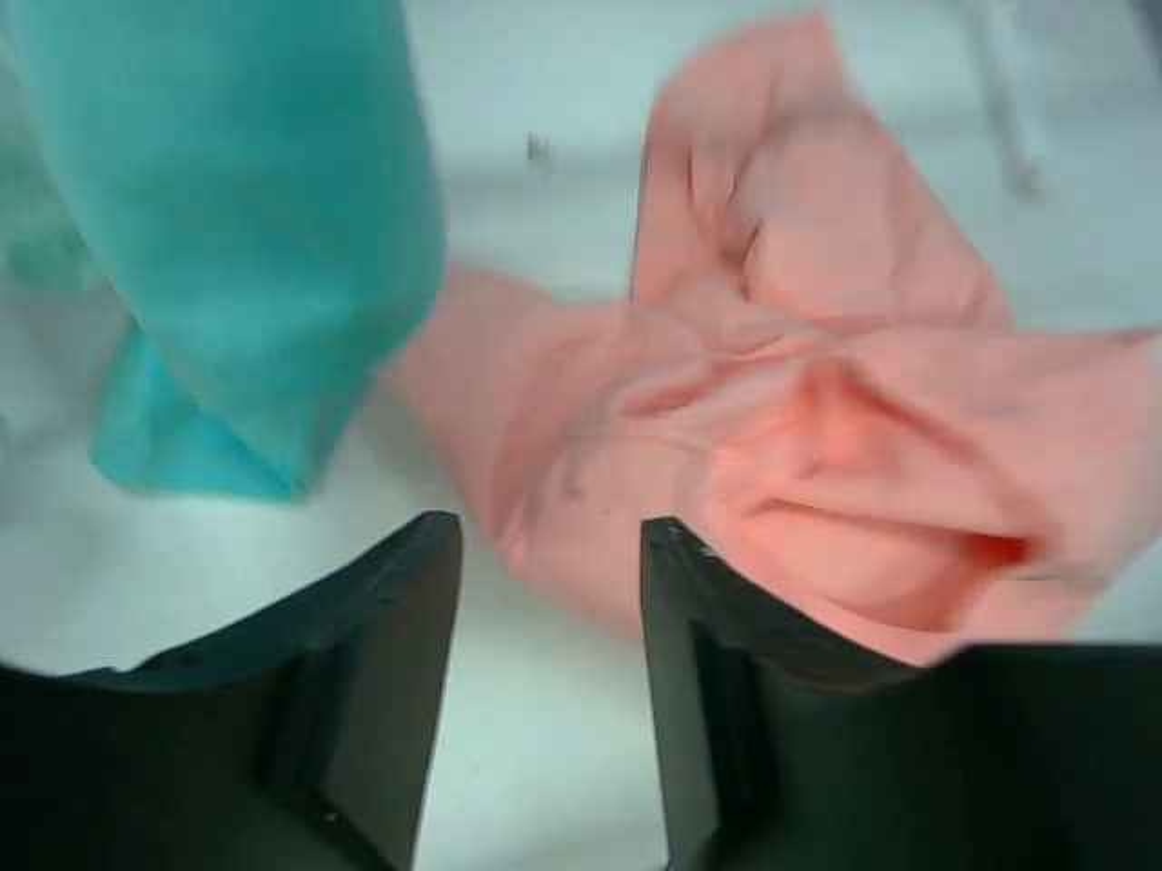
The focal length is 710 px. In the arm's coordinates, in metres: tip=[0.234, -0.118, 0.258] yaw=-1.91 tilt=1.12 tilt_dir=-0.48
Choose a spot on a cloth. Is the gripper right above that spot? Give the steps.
Cloth: pixel (914, 536)
Where the gripper would land: (436, 573)
Gap right in the image ≈ 0.206 m
Gap up in the image ≈ 0.014 m
Image right, in the arm's axes = (cos(yaw), sin(yaw)) = (cos(-1.91), sin(-1.91)) = (-0.333, -0.943)
Image up, in the arm's axes = (-sin(yaw), cos(yaw)) = (0.943, -0.333)
Move = gap right × image right + gap up × image up = 0.206 × (-0.333, -0.943) + 0.014 × (0.943, -0.333) = (-0.055, -0.199) m
Goal = tip + move = (0.234, -0.118) + (-0.055, -0.199) = (0.179, -0.317) m
Distance to move = √((-0.055)² + (-0.199)²) = 0.206 m
Lined up (within 0.02 m)? 0.206 ≥ 0.02, so no
